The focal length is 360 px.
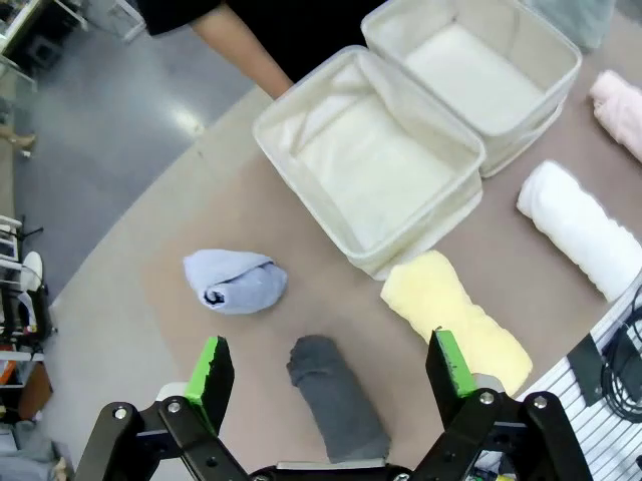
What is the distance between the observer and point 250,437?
1.820 feet

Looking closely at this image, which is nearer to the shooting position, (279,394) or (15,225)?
(279,394)

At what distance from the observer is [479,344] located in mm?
409

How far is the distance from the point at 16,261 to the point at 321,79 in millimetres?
3071

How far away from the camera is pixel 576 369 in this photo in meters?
0.516

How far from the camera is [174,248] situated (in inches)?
26.90

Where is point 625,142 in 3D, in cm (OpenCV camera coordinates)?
(48.8, -16.2, 41.3)

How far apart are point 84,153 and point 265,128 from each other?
2538 millimetres

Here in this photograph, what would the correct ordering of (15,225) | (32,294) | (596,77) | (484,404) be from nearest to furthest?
(484,404), (596,77), (32,294), (15,225)

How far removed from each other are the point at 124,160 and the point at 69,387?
5.156ft

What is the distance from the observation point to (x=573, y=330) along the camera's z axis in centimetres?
42.8

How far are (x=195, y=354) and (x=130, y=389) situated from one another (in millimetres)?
1468

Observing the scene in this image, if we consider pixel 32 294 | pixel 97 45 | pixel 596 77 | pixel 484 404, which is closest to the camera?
pixel 484 404

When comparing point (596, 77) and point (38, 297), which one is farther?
point (38, 297)

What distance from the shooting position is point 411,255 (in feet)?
1.705

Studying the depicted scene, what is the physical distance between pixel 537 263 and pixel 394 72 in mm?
344

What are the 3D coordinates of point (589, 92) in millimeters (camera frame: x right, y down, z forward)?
(476, -268, 473)

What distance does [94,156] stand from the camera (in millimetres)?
2268

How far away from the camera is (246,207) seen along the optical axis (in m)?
0.643

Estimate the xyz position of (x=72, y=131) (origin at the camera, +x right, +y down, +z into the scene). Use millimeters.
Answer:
(-2103, -960, 2492)

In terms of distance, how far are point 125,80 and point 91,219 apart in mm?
1134

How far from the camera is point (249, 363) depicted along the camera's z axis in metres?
0.582

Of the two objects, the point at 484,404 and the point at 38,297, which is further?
the point at 38,297
